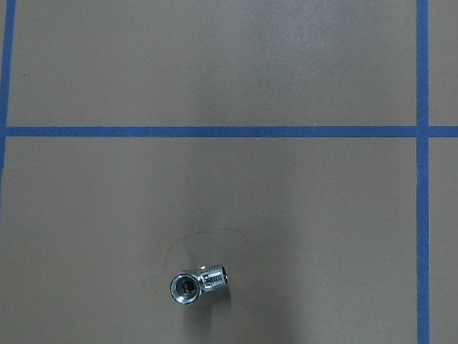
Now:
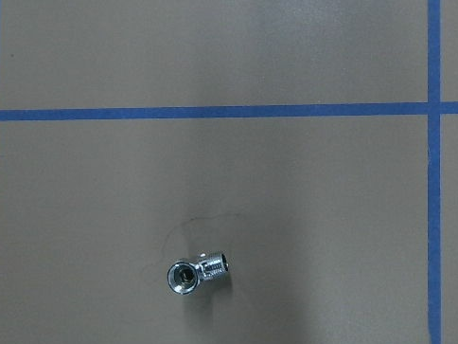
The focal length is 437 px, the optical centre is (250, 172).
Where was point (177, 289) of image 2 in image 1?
[179, 299]
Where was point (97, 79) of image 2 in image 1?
[106, 98]
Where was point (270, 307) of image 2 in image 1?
[266, 319]
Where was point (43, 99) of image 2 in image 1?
[52, 117]
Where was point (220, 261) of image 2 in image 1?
[220, 273]
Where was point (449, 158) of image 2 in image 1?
[437, 179]
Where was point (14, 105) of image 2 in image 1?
[25, 122]
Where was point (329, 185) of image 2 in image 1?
[324, 202]
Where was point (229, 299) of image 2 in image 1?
[227, 311]
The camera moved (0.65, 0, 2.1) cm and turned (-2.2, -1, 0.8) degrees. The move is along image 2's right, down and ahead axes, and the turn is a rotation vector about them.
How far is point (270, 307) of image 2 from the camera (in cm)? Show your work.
In image 1: (266, 319)
Lens distortion: small
Corrected for the turn = (266, 319) rotated by (2.2, 1, -0.8) degrees = (275, 300)
Parallax in y = 300 − 307 = -7 px, too small to triangulate
Estimated depth ≈ 37.6 cm
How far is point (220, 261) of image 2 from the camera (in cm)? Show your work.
In image 1: (220, 273)
Lens distortion: small
Corrected for the turn = (220, 273) rotated by (2.2, 1, -0.8) degrees = (229, 256)
Parallax in x = 229 − 220 = 9 px, too small to triangulate
Estimated depth ≈ 34.6 cm
